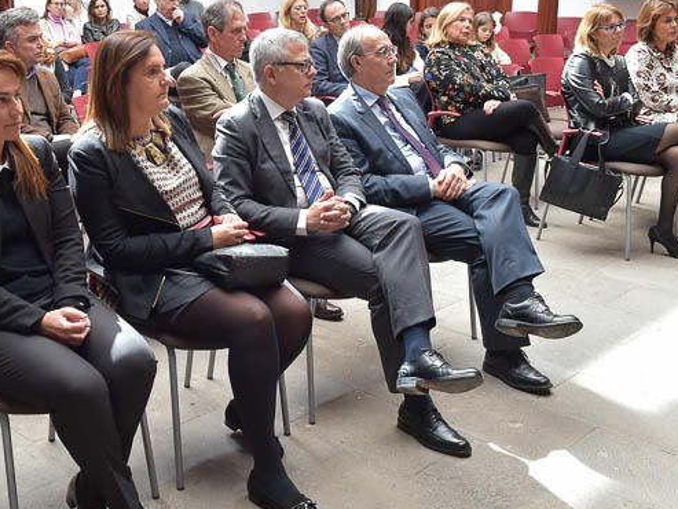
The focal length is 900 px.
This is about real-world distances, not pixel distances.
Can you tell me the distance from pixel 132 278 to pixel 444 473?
1094mm

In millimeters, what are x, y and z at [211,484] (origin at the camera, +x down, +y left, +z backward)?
(676, 375, -2623)

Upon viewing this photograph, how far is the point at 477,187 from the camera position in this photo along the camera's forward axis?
11.0 ft

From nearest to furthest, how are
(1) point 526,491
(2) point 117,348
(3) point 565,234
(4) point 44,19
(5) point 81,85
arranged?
(2) point 117,348 < (1) point 526,491 < (3) point 565,234 < (5) point 81,85 < (4) point 44,19

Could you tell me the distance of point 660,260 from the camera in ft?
15.9

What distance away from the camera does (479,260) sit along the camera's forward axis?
3226 mm

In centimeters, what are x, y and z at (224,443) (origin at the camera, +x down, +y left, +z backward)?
(61, 37, -286)

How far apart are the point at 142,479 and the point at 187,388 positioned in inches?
24.9

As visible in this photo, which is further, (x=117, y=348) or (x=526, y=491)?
(x=526, y=491)

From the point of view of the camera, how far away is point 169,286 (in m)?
2.53

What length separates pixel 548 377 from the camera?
3.37m

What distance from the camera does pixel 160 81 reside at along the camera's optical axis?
2.55 meters

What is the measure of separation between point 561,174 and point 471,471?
2.45 m

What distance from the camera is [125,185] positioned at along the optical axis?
2.53m

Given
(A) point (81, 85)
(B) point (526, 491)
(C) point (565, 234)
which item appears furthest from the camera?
(A) point (81, 85)

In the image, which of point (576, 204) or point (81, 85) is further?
point (81, 85)

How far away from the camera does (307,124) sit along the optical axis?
3.11 meters

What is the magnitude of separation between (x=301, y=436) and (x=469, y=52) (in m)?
2.84

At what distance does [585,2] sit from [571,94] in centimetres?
625

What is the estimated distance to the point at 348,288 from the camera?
2.88 m

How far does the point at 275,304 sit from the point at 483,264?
0.92 meters

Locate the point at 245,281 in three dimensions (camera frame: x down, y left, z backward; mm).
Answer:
(76, 266, -2546)
